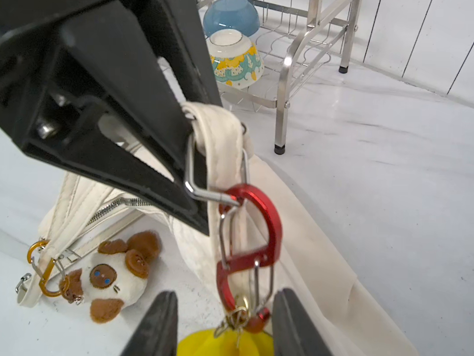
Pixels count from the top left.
Must the jaws be moved left so they line up with the brown-and-white plush near 110,280?
Yes
Distance the end effector must still advance to draw even with the brown-and-white plush near 110,280? Measure in cm. Tell me briefly.
13.6 cm from the fingertips.
